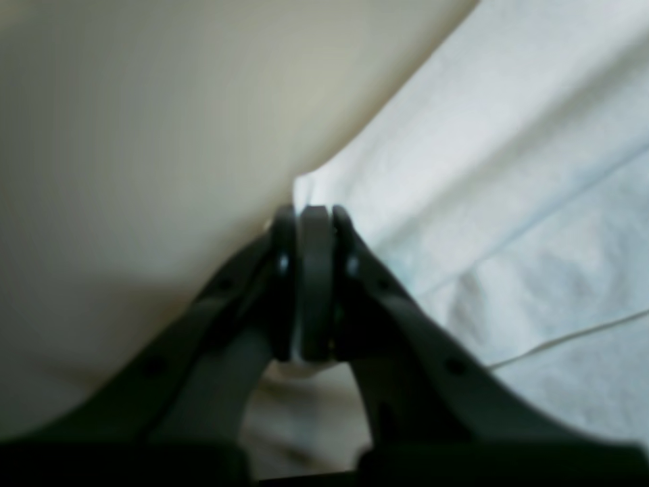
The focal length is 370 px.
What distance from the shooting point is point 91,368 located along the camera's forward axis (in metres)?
0.314

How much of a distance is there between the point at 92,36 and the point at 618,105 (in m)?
0.274

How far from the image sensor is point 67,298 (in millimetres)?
300

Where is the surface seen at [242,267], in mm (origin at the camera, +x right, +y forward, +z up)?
(-21, 93, -6)

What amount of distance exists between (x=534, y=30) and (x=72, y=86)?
26.7cm

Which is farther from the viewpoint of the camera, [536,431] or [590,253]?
[590,253]

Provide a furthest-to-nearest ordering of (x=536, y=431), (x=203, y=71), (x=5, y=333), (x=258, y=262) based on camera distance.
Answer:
1. (x=5, y=333)
2. (x=203, y=71)
3. (x=258, y=262)
4. (x=536, y=431)

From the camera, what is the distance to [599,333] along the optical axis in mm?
172

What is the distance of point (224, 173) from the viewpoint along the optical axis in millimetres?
217

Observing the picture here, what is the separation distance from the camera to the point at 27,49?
0.783ft

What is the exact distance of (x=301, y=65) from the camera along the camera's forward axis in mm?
184

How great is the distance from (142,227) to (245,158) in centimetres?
10.1

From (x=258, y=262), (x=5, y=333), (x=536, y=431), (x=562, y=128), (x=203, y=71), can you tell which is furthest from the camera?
(x=5, y=333)

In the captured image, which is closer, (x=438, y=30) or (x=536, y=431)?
(x=536, y=431)

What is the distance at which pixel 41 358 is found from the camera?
0.331 m

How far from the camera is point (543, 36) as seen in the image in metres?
0.145

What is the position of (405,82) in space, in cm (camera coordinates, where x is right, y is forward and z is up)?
(3.6, 16.6, 7.2)

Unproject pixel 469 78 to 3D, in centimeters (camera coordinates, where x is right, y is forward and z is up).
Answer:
(5.9, 15.3, 6.7)

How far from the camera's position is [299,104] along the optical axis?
0.190 m

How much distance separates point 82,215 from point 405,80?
25.0cm

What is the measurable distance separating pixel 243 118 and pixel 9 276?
281mm

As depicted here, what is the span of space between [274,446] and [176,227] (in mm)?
176

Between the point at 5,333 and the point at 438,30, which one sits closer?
the point at 438,30
